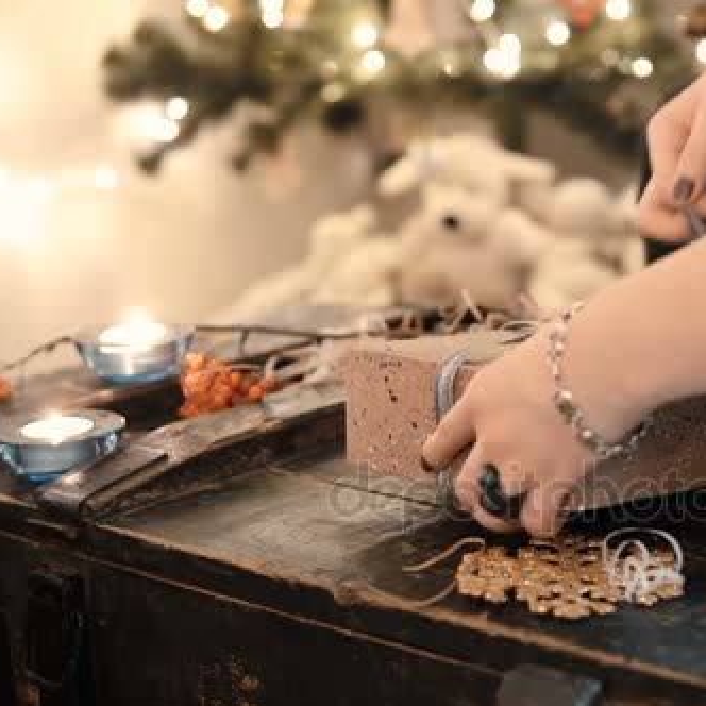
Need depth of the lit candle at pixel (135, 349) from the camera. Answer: 47.9 in
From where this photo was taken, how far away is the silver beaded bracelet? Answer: 34.9 in
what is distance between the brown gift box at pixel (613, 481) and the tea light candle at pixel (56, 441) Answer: 11.8 in
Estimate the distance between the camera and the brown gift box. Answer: 38.1 in
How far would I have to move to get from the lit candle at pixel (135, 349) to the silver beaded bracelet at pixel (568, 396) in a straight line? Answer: 16.2 in
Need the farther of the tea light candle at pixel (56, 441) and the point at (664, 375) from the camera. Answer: the tea light candle at pixel (56, 441)
